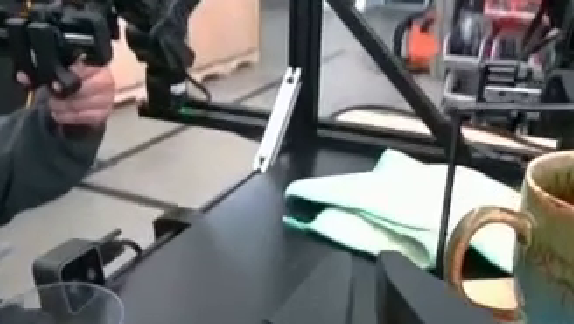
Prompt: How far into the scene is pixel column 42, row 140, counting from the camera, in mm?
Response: 741 mm

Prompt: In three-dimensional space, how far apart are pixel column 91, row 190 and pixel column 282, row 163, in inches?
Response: 100.3 in

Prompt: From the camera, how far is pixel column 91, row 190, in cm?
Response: 307.4 cm

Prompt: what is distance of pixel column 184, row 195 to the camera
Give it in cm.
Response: 301.4 cm

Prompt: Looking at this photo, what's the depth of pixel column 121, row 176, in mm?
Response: 3251 mm

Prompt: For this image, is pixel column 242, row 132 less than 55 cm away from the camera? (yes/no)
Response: no

